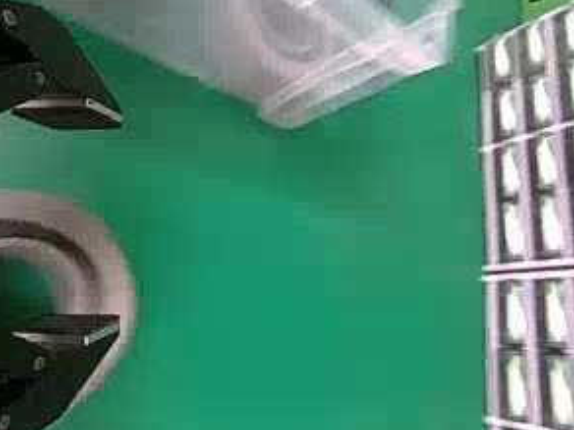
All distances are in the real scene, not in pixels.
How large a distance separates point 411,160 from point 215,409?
31.8cm

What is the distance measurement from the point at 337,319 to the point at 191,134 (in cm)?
18.7

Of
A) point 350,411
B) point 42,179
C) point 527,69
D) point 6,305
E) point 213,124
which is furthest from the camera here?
point 527,69

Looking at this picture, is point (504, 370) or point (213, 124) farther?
point (504, 370)

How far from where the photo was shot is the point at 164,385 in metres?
0.257

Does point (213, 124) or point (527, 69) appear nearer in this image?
point (213, 124)

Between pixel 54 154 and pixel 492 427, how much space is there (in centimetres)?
49.9

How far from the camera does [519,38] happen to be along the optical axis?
1.798 ft

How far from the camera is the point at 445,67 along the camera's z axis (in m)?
0.533

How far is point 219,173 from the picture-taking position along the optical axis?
305 millimetres

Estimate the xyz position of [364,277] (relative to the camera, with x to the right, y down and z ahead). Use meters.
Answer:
(0.070, 0.057, 0.381)

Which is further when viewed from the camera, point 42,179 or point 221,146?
point 221,146

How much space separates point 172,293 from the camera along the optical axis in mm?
270

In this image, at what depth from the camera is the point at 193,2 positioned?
0.738 feet

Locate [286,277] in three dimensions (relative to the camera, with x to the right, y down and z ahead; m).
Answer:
(-0.001, 0.049, 0.327)

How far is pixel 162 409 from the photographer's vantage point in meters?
0.254

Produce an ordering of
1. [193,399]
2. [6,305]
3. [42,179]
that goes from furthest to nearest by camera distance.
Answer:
[193,399] > [42,179] > [6,305]

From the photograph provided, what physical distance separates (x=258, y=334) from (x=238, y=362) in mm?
24

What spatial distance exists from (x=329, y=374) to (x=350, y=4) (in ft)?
0.868

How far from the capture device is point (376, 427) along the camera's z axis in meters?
0.360

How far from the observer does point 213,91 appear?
313mm

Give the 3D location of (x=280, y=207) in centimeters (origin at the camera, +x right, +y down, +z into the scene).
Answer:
(-0.5, -0.6, 33.4)

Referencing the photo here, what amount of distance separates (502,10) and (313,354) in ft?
2.139
